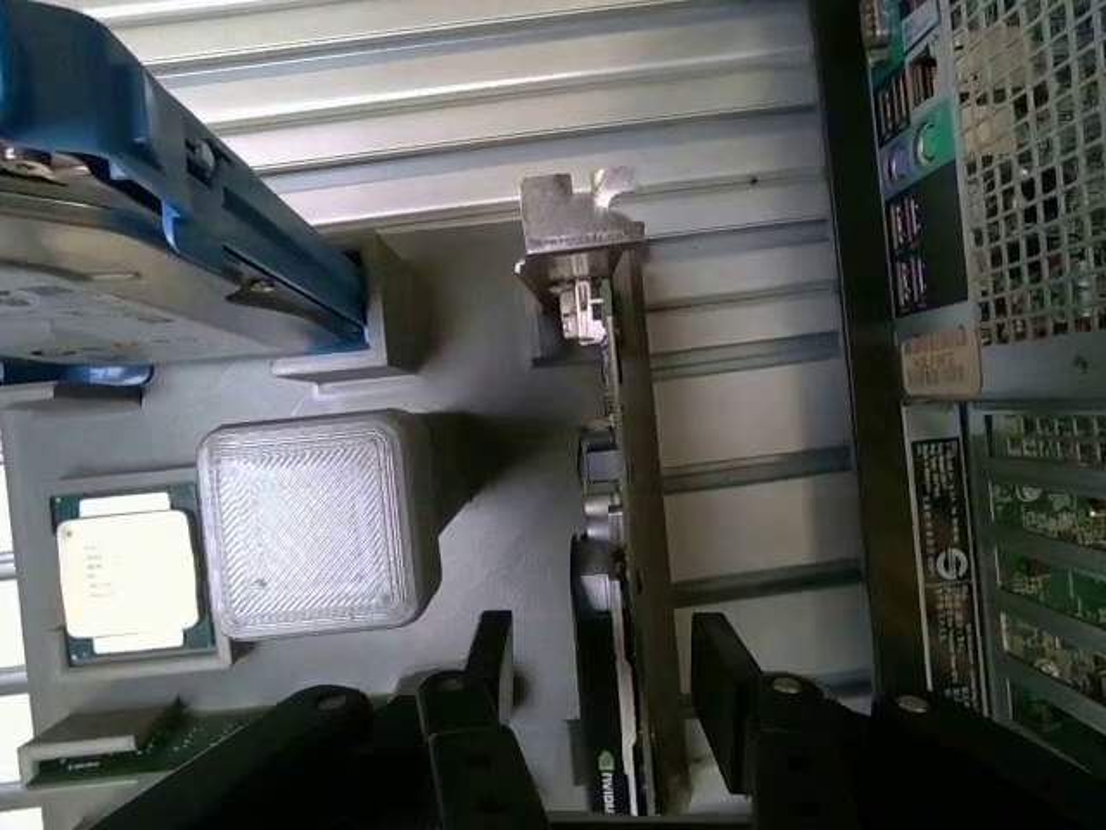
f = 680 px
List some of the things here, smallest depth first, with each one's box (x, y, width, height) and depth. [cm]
clear plastic box: [197, 410, 244, 230]; 8.6 cm
CPU processor: [50, 472, 180, 202]; 21.1 cm
green RAM module: [28, 711, 233, 79]; 21.4 cm
gray component tray: [0, 225, 601, 584]; 22.8 cm

